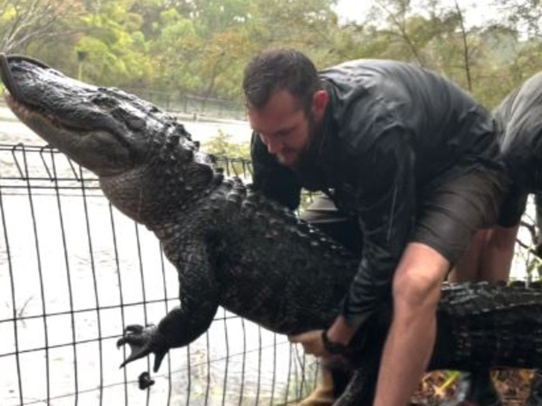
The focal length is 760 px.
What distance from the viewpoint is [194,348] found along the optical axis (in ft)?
16.6

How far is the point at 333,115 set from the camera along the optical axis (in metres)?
2.79

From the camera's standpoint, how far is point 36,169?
31.8 ft

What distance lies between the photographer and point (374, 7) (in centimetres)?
865

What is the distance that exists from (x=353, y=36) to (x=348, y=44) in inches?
7.9

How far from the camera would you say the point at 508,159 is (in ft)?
10.7

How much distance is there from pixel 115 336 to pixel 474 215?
2.14 metres

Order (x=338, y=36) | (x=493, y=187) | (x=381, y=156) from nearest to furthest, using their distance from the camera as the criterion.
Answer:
(x=381, y=156), (x=493, y=187), (x=338, y=36)

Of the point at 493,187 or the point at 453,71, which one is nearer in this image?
the point at 493,187

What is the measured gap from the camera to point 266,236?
3160 mm

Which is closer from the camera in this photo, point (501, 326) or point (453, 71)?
point (501, 326)

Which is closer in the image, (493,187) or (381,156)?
(381,156)

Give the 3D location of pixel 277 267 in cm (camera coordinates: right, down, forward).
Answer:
(3, 27, 317)

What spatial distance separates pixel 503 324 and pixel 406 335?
2.25 feet

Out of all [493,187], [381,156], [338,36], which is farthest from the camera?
[338,36]

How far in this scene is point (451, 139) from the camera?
3.07m

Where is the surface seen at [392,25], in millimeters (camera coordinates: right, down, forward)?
(1374, -2013, 8649)

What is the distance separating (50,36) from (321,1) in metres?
23.8

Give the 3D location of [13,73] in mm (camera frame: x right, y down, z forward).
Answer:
(-952, -478, 2810)

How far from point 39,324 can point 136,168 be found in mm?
2278

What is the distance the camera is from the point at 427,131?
9.51 ft

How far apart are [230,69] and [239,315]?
646 centimetres

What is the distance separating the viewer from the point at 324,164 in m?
2.88
